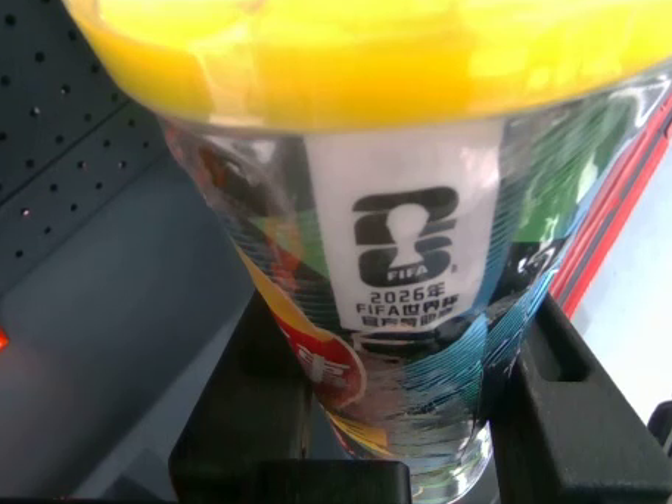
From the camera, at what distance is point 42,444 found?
282 millimetres

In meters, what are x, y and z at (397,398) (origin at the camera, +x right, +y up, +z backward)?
(0.009, -0.021, -0.069)

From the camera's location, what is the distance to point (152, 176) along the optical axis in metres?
0.390

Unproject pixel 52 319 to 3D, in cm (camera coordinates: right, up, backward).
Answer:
(-18.9, -4.5, -32.7)

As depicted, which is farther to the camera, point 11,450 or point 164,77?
point 11,450

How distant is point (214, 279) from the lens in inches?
12.99

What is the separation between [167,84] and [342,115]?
0.015 m

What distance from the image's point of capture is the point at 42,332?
12.69 inches

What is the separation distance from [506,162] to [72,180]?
14.46 inches

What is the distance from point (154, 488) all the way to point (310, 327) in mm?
251

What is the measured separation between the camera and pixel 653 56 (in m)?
0.040

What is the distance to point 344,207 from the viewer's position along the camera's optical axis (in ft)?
0.143

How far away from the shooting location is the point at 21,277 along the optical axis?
1.133ft

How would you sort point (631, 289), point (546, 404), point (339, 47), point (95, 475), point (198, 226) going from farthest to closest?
point (631, 289) → point (198, 226) → point (95, 475) → point (546, 404) → point (339, 47)

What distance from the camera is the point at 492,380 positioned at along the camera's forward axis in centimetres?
7.2

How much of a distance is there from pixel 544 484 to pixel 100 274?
0.341 metres

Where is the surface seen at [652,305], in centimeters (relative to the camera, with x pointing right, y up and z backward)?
(85.3, -14.5, -126.7)

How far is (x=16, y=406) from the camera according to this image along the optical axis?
11.67 inches

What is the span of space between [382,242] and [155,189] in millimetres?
367

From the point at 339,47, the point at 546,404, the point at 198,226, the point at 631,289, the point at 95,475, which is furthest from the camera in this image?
the point at 631,289

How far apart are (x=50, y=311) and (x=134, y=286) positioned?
5.8cm

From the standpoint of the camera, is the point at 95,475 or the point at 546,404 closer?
the point at 546,404

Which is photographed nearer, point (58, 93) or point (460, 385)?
point (460, 385)
